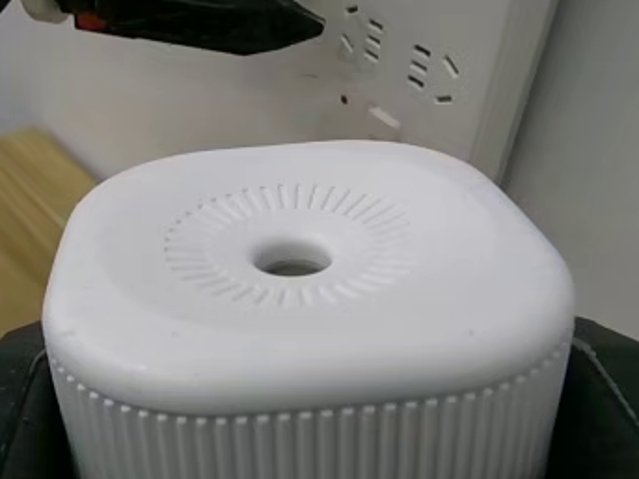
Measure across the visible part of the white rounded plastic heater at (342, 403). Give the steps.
Physical size ≈ 4.8 cm
Endpoints: (66, 425), (560, 386)
Size in pixels = √((560 - 66)² + (425 - 386)²) = 496 px
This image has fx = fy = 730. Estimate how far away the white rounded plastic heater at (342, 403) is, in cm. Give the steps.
Depth = focal length × physical size / size in pixels = 730 × 4.8 / 496 = 7.1 cm
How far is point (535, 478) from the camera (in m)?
0.07
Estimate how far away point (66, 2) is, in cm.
26.4
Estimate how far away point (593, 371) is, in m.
0.07
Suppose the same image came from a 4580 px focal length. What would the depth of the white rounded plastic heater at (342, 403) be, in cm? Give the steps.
Depth = focal length × physical size / size in pixels = 4580 × 4.8 / 496 = 44.3 cm
